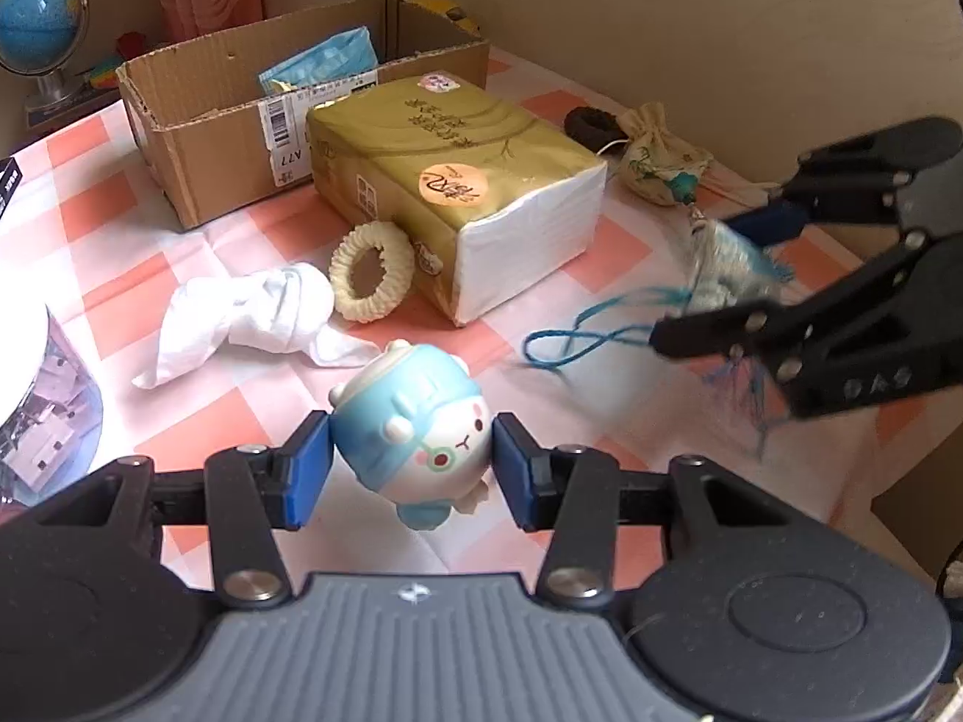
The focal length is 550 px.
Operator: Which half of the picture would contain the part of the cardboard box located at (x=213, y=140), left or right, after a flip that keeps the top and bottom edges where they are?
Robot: Right.
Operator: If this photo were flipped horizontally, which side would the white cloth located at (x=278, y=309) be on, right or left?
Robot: Right.
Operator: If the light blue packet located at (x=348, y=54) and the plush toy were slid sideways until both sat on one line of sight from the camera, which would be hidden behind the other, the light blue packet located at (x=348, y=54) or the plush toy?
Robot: The light blue packet.
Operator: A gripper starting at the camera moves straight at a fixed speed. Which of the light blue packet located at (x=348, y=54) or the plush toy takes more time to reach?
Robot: The light blue packet.
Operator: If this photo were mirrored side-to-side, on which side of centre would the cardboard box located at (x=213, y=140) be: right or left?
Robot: Right.
